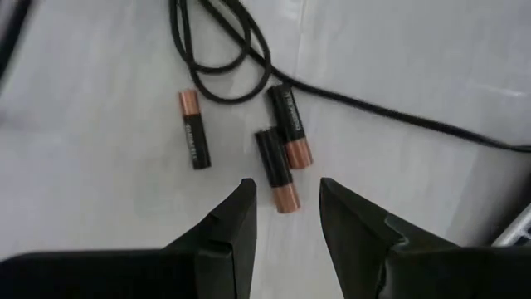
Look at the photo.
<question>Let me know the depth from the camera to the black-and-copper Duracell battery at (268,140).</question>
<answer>Estimated at 15.0 centimetres.</answer>
